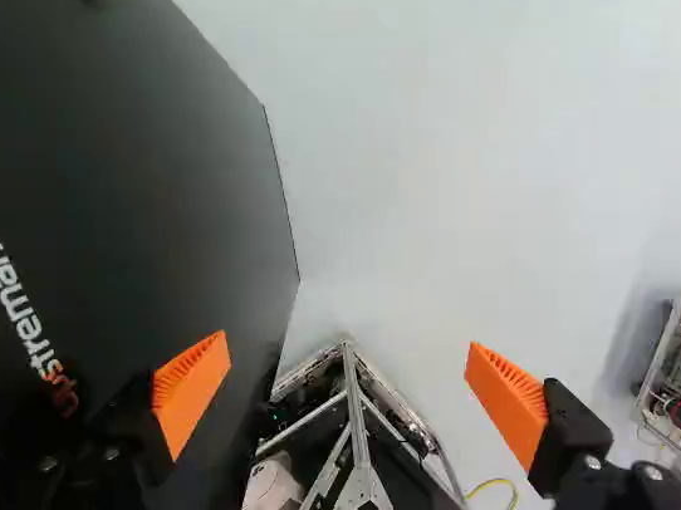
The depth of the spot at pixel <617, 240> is 36.8 in.
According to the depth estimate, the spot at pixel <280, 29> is 30.3 in from the camera.
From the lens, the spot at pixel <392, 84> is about 31.8 in away.
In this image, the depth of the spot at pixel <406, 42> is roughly 31.0 in.
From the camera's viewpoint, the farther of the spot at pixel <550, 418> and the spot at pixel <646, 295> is the spot at pixel <646, 295>.
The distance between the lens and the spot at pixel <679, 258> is 38.0 in.
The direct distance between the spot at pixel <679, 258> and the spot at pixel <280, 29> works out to 55.8 in.
